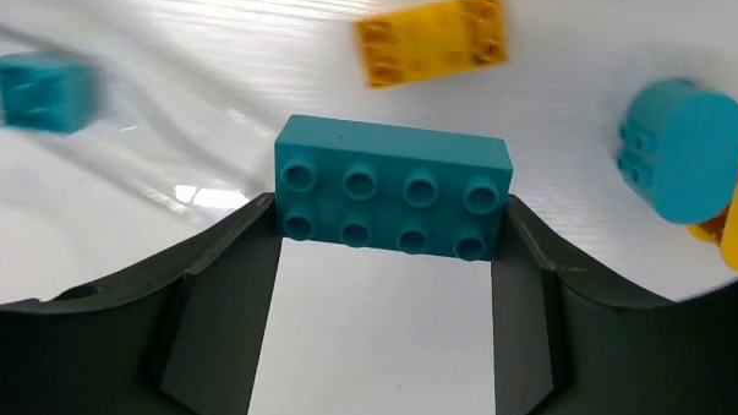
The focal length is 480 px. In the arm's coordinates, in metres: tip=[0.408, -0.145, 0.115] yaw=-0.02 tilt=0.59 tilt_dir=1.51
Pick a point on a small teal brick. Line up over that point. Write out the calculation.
Small teal brick: at (357, 185)
Where the gripper would land: (372, 207)
Error right in the picture ≈ -0.003 m
Error up in the picture ≈ 0.015 m
Picture right, in the arm's axes = (cos(yaw), sin(yaw)) = (cos(-0.02), sin(-0.02)) = (1.000, -0.020)
Picture up, in the arm's axes = (-sin(yaw), cos(yaw)) = (0.020, 1.000)
Move = error right × picture right + error up × picture up = -0.003 × (1.000, -0.020) + 0.015 × (0.020, 1.000) = (-0.003, 0.015) m
Goal = tip + move = (0.408, -0.145) + (-0.003, 0.015) = (0.405, -0.130) m
Distance to move = √((-0.003)² + 0.015²) = 0.015 m
Lined up to begin with (within 0.02 m)? 0.015 < 0.02, so yes
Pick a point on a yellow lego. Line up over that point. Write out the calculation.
Yellow lego: at (455, 36)
Where the gripper would land: (372, 207)
Error right in the picture ≈ 0.034 m
Error up in the picture ≈ 0.048 m
Picture right, in the arm's axes = (cos(yaw), sin(yaw)) = (cos(-0.02), sin(-0.02)) = (1.000, -0.020)
Picture up, in the arm's axes = (-sin(yaw), cos(yaw)) = (0.020, 1.000)
Move = error right × picture right + error up × picture up = 0.034 × (1.000, -0.020) + 0.048 × (0.020, 1.000) = (0.035, 0.047) m
Goal = tip + move = (0.408, -0.145) + (0.035, 0.047) = (0.443, -0.098) m
Distance to move = √(0.035² + 0.047²) = 0.059 m
Lined up to begin with (within 0.02 m)? 0.059 ≥ 0.02, so no
